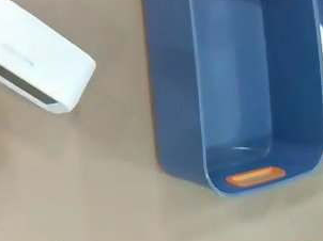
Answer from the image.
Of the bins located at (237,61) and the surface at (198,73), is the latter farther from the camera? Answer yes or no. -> no
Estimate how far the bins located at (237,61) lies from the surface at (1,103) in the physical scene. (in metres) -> about 0.291 m
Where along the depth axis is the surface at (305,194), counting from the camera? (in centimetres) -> about 57.3 cm
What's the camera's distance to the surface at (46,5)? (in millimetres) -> about 366 mm
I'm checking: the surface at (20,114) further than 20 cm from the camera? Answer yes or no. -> yes
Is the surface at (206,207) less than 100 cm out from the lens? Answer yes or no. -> yes
